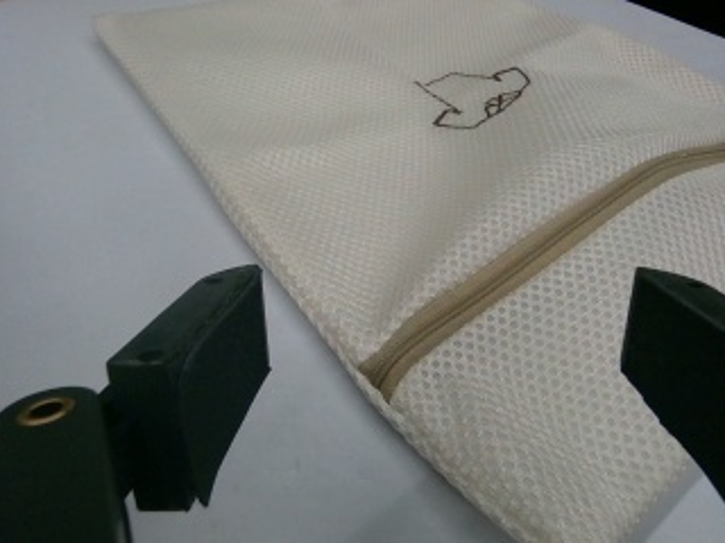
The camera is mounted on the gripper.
Tell me the distance from the camera to pixel (671, 252). I need it in centimetres. Round it. Spell it out. twenty centimetres
what depth is the smooth tan woven zipper tape seen at (553, 231) at
I need it in centimetres. Round it. Spell it out. twenty centimetres
What distance separates the smooth tan woven zipper tape seen at (553, 231) from pixel (381, 455)? I need it in centimetres. Round it. Spell it out. eleven centimetres
Pixel (560, 424) closer than pixel (275, 216)? (yes/no) yes
Say the depth of pixel (225, 473). I need it in centimetres. Round it. Spell it out. fourteen centimetres
